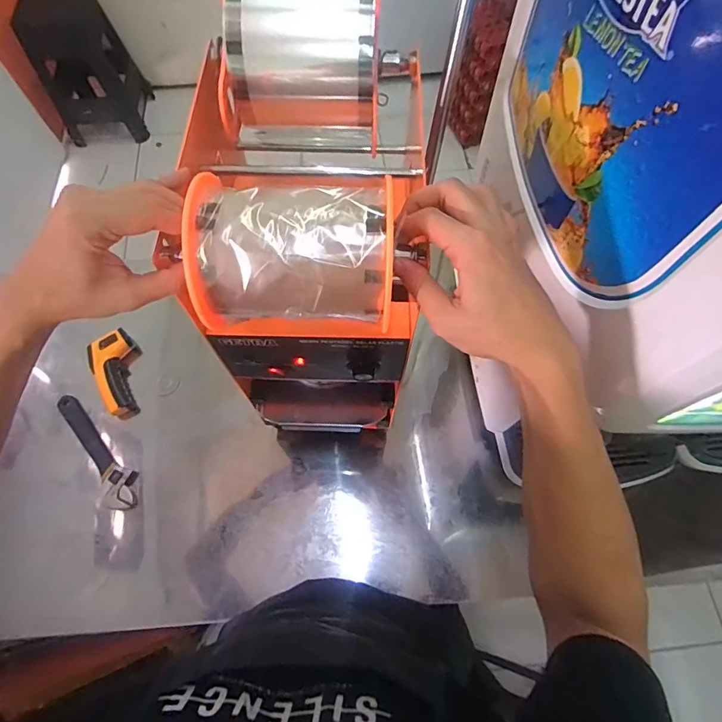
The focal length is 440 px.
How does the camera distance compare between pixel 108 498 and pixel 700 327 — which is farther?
pixel 108 498

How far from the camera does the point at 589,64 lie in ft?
1.085

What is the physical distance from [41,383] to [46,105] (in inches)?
76.46

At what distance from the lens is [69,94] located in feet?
6.638

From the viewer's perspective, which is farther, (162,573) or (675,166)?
(162,573)

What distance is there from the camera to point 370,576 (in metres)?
0.666

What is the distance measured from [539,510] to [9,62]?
255.1 centimetres

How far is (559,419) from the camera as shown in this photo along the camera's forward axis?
288mm

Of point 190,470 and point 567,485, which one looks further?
point 190,470

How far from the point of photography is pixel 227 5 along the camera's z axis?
1.227 feet

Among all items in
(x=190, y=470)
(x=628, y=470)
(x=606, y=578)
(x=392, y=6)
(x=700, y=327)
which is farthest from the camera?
(x=392, y=6)

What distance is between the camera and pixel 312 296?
0.999 ft

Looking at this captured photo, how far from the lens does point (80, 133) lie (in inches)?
85.06

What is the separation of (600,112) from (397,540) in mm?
605

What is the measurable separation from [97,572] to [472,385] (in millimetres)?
682

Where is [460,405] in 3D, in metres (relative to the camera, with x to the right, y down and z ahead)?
(0.183, 0.083, 0.810)

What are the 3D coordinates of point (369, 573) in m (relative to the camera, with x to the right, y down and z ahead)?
(0.013, 0.323, 0.667)

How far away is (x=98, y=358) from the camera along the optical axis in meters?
0.775

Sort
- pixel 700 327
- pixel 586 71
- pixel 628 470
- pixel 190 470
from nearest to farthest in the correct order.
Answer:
pixel 700 327 → pixel 586 71 → pixel 628 470 → pixel 190 470

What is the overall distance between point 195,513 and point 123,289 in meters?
0.526

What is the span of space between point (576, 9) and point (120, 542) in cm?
87.0

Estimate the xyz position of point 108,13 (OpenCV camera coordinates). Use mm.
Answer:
(-1110, -1526, 1932)

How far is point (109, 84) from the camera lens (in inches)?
82.41
